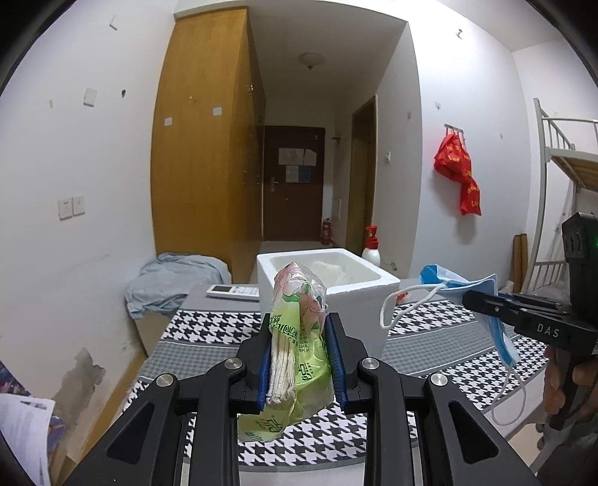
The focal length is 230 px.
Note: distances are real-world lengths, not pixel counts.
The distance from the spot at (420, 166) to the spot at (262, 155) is 2.92 m.
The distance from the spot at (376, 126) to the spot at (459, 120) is 0.91 m.
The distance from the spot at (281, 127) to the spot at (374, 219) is 2.51 m.
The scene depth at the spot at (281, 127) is 3.49 m.
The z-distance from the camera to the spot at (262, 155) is 3.59 m.
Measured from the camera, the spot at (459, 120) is 1.20 m away.
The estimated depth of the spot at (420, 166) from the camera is 1.34 m.
